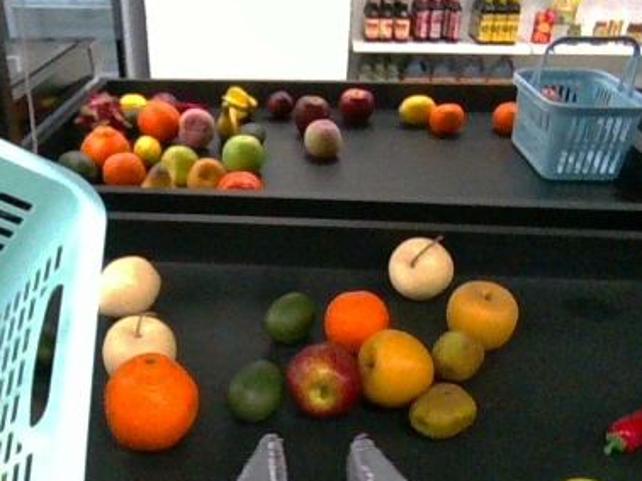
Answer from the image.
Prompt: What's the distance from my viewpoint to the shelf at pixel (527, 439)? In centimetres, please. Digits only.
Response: 72.1

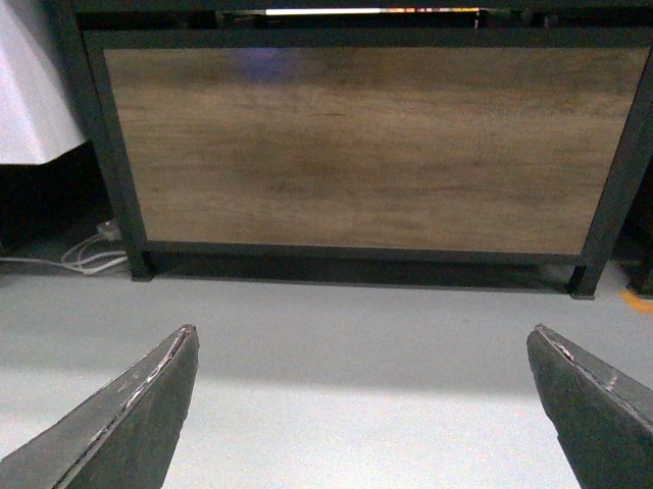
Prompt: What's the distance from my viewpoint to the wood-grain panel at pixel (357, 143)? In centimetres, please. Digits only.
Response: 79.0

